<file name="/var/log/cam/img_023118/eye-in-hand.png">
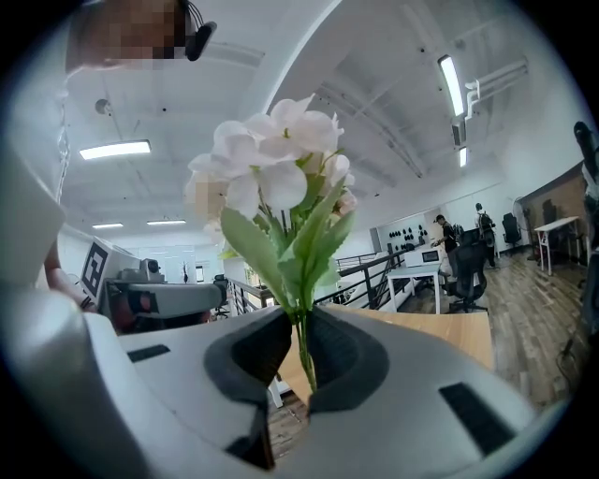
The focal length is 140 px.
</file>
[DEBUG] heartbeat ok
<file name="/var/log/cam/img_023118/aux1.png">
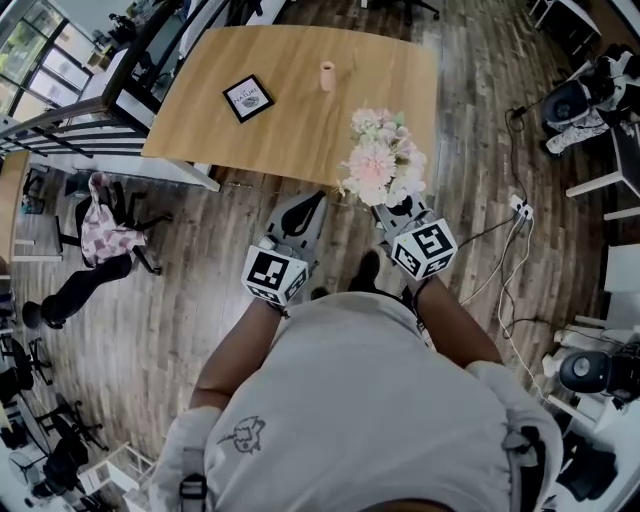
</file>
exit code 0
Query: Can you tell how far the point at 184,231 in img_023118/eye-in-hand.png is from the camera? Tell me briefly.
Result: Around 4.32m.
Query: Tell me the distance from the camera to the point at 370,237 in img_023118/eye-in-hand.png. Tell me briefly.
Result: Estimated at 6.29m.
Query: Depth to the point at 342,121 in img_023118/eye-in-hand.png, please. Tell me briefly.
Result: Close to 2.12m.
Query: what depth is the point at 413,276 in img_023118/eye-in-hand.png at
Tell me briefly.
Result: It's roughly 1.60m from the lens.
